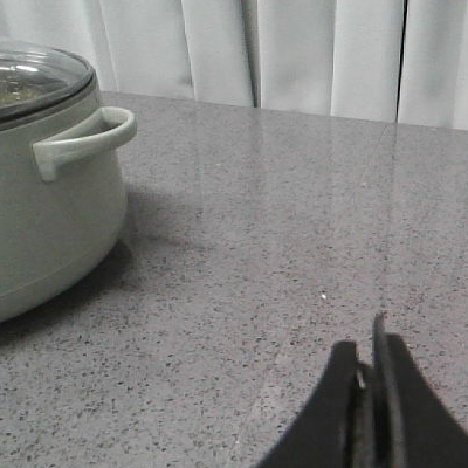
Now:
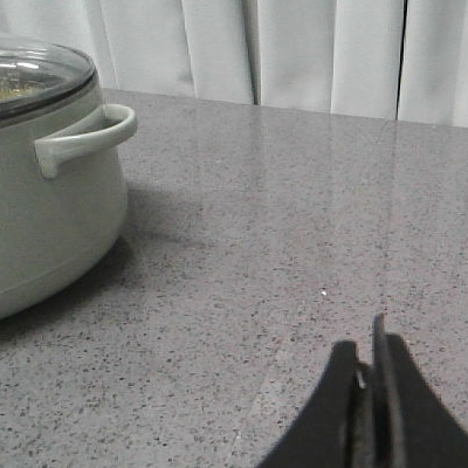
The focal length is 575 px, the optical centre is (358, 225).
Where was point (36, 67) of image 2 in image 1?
[35, 70]
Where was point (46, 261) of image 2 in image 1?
[45, 265]
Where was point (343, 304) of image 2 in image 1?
[343, 308]
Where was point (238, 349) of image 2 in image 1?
[237, 353]
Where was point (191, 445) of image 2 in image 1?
[190, 450]
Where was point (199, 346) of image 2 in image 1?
[198, 350]
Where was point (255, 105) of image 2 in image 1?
[255, 108]
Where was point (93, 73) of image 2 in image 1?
[91, 76]
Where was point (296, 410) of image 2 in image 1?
[296, 414]
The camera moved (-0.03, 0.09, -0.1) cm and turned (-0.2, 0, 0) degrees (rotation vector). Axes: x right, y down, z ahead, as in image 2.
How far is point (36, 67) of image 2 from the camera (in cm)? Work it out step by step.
Same point in image 1: (35, 70)
Lens distortion: small
Corrected for the turn = (35, 70) rotated by (0.2, 0, 0) degrees = (35, 68)
Shift in x = 35 - 36 = -1 px, too small to triangulate
Depth by eye ~ 45.7 cm
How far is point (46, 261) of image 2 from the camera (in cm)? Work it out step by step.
Same point in image 1: (45, 265)
Lens distortion: small
Corrected for the turn = (45, 265) rotated by (0.2, 0, 0) degrees = (45, 263)
Shift in y = 263 - 261 = 2 px, too small to triangulate
Depth by eye ~ 36.9 cm
